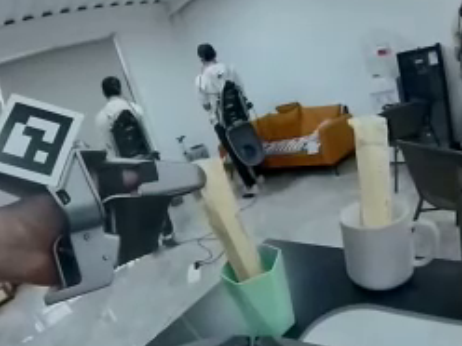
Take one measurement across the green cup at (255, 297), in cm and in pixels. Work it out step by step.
True size ≈ 5.7 cm
Edges: (238, 306), (287, 283)
Size in pixels = √((287 − 238)² + (306 − 283)²) = 54 px
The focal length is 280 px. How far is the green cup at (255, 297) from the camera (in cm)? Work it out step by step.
Distance = focal length × true size / size in pixels = 280 × 5.7 / 54 = 29.6 cm
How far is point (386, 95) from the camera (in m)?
2.42
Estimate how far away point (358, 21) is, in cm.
248.4
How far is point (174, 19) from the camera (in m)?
3.83
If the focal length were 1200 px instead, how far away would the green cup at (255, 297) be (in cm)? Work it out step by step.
Distance = focal length × true size / size in pixels = 1200 × 5.7 / 54 = 126.7 cm
